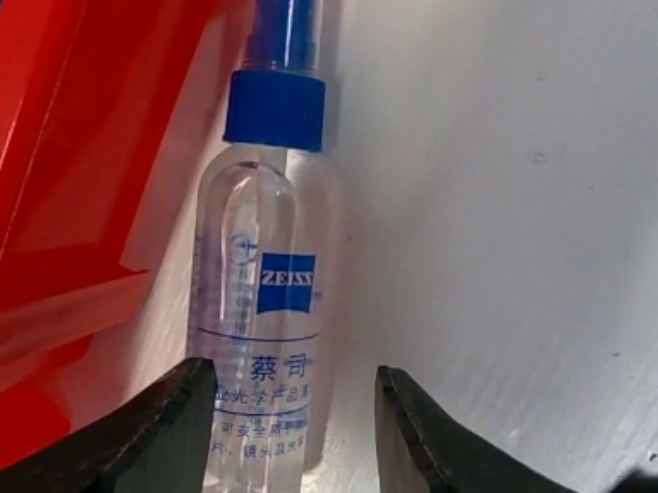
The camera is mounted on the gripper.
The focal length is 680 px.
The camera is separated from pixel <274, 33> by 15.1 cm.
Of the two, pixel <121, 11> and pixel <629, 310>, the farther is pixel <629, 310>.
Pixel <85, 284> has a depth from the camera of 15.4 cm.
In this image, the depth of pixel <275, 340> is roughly 15.0 cm.
